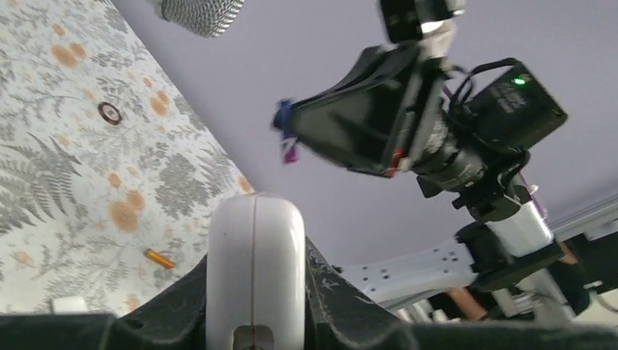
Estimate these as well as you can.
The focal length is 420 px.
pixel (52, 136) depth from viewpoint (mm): 495
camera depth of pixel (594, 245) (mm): 975
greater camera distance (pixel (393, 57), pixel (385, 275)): pixel (385, 275)
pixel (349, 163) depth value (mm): 311
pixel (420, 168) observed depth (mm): 357
